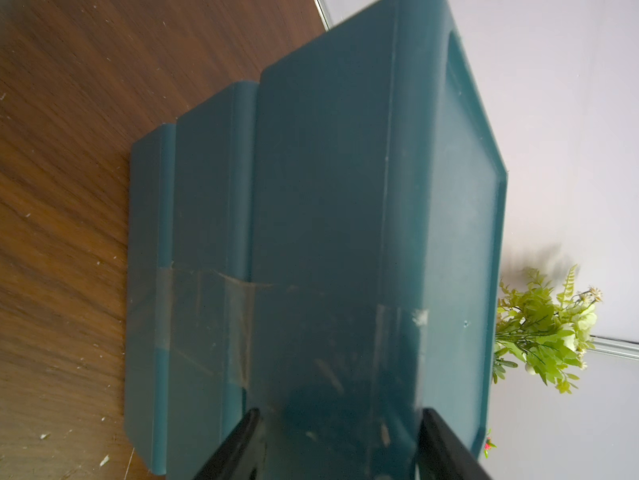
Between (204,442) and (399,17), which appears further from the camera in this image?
(204,442)

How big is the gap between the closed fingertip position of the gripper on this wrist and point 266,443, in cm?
2.8

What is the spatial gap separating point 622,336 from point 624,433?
0.202 m

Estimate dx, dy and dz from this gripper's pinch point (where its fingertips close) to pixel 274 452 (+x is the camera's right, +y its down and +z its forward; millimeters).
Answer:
(-23, 16, 4)

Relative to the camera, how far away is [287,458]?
91mm

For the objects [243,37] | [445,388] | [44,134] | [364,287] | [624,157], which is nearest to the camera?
[364,287]

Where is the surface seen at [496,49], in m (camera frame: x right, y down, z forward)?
(0.218, -0.217, 0.330)

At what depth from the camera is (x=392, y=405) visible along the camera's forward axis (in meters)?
0.068

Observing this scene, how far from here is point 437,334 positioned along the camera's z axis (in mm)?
113

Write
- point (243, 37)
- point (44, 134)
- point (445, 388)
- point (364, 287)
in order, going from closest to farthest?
point (364, 287), point (445, 388), point (44, 134), point (243, 37)

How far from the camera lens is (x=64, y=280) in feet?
0.622

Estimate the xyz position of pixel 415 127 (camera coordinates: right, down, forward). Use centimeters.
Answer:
(2.5, -2.7, 7.1)

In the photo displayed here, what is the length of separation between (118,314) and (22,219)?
78 mm

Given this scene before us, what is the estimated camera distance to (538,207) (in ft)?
1.476

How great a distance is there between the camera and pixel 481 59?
1.127 feet

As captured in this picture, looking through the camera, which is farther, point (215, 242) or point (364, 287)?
point (215, 242)

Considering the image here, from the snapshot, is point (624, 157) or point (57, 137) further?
point (624, 157)

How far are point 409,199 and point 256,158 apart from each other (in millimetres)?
70

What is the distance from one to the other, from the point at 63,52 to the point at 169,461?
0.247 m

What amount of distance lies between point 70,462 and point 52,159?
0.191 m

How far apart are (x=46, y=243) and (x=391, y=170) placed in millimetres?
223

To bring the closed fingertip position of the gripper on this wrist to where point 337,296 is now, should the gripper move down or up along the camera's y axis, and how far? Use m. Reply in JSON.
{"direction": "up", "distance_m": 0.041}

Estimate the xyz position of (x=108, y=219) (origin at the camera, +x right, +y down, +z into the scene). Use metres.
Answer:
(-0.152, -0.013, 0.207)

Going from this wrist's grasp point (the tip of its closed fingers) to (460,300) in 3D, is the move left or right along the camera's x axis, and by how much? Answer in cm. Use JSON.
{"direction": "right", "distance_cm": 6.8}

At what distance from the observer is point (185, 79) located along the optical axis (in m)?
0.250

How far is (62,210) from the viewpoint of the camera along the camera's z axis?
19.0cm

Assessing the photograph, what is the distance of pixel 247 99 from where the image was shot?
0.393 feet
